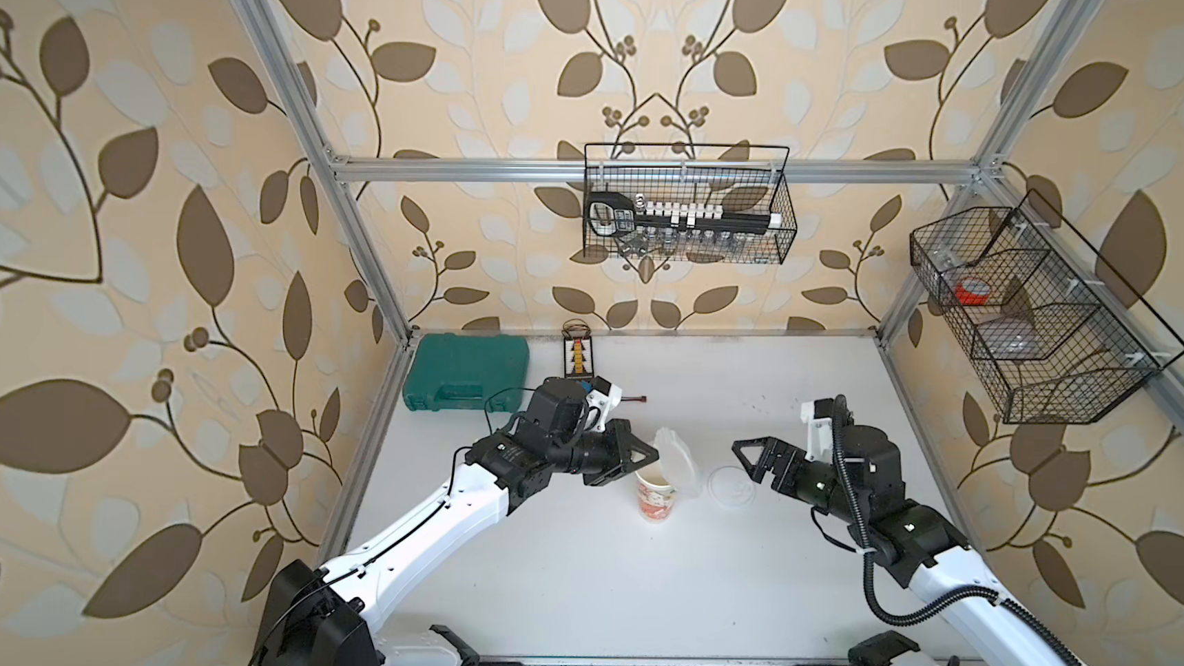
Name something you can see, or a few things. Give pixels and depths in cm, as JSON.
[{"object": "clear plastic bag in basket", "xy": [1005, 335], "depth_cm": 80.6}, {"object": "red item in basket", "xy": [967, 297], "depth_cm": 83.2}, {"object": "white black connector strip", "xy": [662, 211], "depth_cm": 83.1}, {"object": "black handled scissors", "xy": [617, 201], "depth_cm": 81.7}]
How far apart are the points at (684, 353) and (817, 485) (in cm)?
60.4
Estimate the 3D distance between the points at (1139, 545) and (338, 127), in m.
1.38
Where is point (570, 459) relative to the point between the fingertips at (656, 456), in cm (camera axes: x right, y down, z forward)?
-11.9, -1.2, -10.4
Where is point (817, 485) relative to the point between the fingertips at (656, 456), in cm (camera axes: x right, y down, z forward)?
20.1, 2.4, -9.1
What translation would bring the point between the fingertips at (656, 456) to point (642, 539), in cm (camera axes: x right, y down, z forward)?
-1.1, 17.3, 16.6
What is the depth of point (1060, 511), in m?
0.79
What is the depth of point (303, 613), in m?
0.45
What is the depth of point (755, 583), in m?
0.89
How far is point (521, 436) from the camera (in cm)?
61.7
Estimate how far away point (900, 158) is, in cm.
93.4
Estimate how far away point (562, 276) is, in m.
1.14
